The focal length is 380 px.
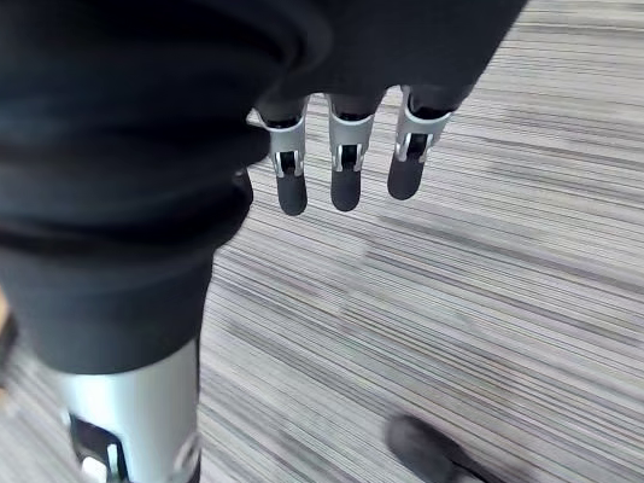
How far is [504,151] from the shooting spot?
0.577 metres

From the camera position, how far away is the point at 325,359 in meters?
0.569

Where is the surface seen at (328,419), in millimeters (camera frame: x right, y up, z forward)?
(10, -260, 543)

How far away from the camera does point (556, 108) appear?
1.879ft

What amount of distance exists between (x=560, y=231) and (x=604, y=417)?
226mm

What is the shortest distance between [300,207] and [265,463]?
1.661 feet

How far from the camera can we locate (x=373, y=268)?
0.587 meters

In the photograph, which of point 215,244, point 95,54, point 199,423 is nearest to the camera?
point 95,54

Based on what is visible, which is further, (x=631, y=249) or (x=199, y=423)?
(x=199, y=423)

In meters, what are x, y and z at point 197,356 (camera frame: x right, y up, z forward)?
(-0.026, -0.024, 0.076)

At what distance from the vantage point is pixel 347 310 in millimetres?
580

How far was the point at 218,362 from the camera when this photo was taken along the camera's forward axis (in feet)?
2.046

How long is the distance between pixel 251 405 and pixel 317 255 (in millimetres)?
262

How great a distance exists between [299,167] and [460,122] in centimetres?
50.5

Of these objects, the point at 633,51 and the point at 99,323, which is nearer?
the point at 99,323

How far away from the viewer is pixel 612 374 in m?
0.462

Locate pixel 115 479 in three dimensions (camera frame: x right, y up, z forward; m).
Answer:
(-0.039, -0.045, 0.066)

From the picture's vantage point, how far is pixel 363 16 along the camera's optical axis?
68 mm

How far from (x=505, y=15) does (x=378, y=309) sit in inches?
20.21

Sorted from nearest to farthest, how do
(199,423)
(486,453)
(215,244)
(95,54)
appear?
(95,54)
(215,244)
(486,453)
(199,423)

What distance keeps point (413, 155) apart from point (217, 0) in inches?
5.01

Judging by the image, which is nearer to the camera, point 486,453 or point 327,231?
point 486,453

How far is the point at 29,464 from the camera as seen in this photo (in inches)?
26.30
